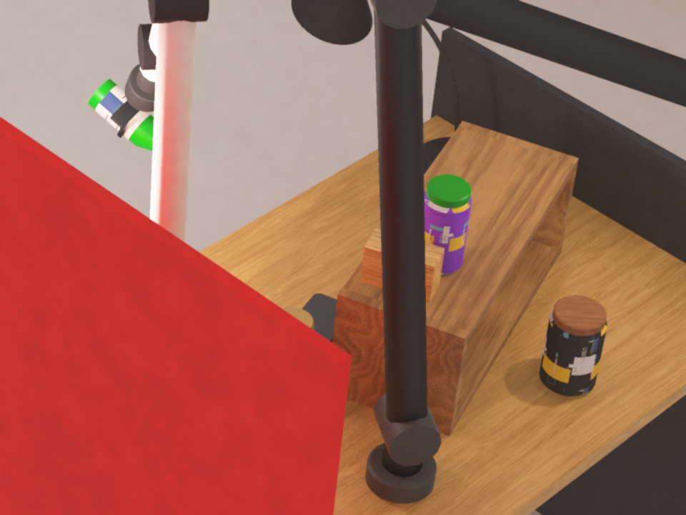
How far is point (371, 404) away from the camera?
326.7cm

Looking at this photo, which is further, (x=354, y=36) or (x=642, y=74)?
(x=354, y=36)

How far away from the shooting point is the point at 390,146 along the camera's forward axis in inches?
108.40

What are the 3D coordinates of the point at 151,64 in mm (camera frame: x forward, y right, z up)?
(3154, -263, 265)

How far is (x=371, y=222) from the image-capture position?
360.7 cm

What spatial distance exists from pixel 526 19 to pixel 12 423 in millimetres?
936

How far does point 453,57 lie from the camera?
12.345ft

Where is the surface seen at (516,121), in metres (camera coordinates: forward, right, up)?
(3.724, 0.282, 0.220)

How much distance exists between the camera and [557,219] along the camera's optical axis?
3.535m

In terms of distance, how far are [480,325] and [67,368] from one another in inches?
28.65

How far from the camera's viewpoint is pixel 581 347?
10.696 ft

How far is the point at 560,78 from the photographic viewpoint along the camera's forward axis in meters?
5.200

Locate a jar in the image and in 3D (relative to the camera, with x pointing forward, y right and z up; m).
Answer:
(448, 217), at (3.158, 0.145, 0.055)

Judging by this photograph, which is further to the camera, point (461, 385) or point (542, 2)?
point (542, 2)

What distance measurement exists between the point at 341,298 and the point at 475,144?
0.430 m

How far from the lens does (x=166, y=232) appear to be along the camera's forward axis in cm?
268.9

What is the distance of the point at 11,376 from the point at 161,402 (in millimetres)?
320
